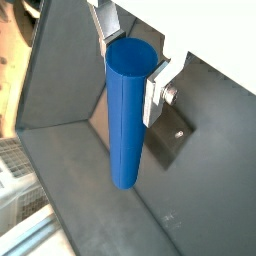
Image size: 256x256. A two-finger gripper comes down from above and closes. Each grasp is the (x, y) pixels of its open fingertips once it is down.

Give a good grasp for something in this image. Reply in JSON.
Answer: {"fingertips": [[177, 125], [185, 112]]}

